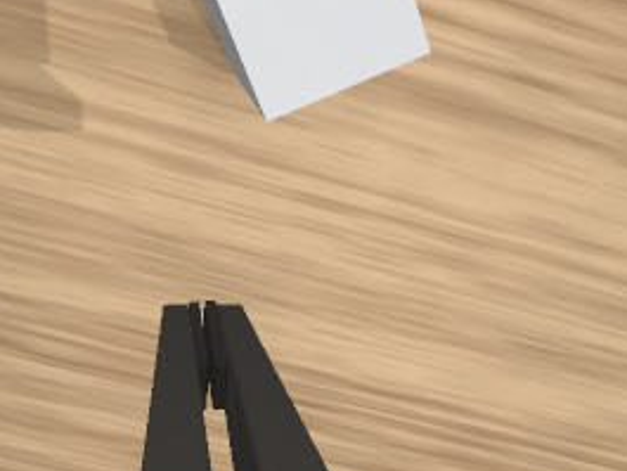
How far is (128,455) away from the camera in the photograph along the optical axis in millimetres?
218

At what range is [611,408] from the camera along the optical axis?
261mm

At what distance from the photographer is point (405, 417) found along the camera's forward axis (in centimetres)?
24.1

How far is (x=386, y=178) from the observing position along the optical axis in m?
0.188

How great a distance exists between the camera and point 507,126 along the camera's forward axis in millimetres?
190

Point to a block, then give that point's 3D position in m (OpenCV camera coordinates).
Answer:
(315, 13), at (0.000, -0.047, 0.112)

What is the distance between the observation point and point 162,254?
180mm

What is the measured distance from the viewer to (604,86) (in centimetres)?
19.2

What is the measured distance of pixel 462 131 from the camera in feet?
0.612
